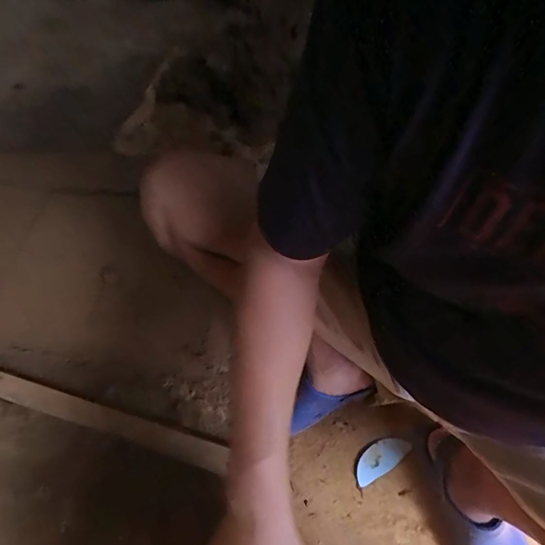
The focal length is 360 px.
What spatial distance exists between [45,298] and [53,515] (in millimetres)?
415

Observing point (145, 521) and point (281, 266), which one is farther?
point (145, 521)

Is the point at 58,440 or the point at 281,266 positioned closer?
the point at 281,266

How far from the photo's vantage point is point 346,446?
674 mm

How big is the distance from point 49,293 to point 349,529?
75.5cm

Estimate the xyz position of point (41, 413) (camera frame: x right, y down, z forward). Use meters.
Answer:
(-0.436, 0.267, 0.674)

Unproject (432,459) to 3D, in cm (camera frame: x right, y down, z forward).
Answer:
(27.4, 32.1, 61.2)

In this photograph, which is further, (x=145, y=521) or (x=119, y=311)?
(x=119, y=311)

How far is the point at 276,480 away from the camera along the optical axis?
1.020ft

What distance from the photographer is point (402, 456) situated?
65.9 cm

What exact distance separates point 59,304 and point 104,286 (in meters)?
0.13

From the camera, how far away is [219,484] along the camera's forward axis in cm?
62.0

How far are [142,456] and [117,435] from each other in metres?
0.06

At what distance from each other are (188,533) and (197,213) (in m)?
0.53

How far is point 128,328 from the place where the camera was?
715 millimetres

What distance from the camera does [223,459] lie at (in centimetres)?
63.2

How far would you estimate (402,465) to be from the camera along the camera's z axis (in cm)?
65.1

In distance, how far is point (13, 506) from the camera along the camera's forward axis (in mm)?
637

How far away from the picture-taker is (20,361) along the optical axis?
29.41 inches

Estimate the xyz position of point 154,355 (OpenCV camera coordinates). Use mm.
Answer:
(-238, 167, 717)
